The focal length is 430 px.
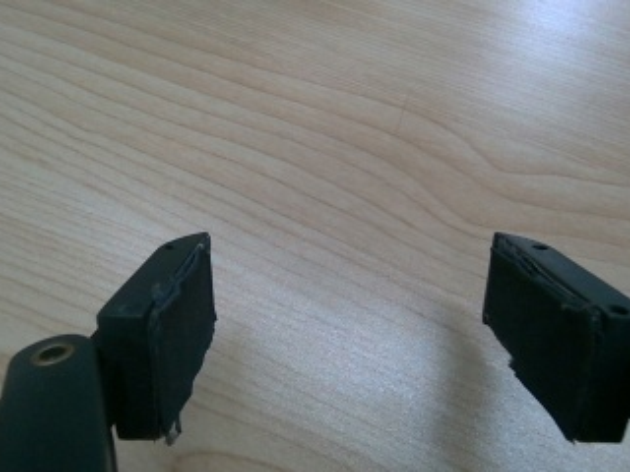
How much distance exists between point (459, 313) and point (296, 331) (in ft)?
0.149

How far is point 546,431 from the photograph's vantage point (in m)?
0.104

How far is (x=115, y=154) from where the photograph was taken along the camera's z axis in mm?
149

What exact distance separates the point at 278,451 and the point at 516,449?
57 mm

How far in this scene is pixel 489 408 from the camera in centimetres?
10.7

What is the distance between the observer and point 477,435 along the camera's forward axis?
0.340 ft

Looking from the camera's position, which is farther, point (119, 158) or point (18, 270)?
point (119, 158)

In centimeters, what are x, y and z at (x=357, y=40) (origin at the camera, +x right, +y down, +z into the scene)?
(1.8, -8.1, 17.7)

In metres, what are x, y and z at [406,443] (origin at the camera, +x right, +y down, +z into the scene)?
(0.022, 0.050, 0.103)

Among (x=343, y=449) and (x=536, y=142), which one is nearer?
(x=343, y=449)

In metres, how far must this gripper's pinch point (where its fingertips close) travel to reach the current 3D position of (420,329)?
0.028

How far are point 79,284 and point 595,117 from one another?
182mm

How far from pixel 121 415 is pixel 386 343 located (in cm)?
6.9

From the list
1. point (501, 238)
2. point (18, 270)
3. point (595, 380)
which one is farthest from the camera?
point (18, 270)

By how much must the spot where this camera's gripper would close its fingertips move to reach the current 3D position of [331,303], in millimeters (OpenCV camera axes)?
(-3, 13, 9)

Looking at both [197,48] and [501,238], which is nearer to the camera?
[501,238]

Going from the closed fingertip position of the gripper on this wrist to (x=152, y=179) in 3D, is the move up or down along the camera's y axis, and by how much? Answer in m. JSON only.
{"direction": "up", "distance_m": 0.025}

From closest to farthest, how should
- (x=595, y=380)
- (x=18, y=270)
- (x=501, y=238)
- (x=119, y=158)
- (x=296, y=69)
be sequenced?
(x=595, y=380) → (x=501, y=238) → (x=18, y=270) → (x=119, y=158) → (x=296, y=69)

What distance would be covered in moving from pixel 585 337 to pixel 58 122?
0.175m

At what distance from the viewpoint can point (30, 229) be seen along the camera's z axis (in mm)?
135

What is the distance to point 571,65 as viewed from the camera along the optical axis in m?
0.167

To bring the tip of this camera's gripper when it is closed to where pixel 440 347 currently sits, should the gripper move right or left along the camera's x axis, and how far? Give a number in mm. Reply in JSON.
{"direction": "right", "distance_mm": 25}

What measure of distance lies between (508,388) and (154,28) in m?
0.191

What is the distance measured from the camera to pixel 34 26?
187 mm

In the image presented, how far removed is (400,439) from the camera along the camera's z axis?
0.340 ft

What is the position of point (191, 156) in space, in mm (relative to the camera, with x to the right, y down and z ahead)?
(-43, -28, 148)

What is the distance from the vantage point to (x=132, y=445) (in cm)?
9.4
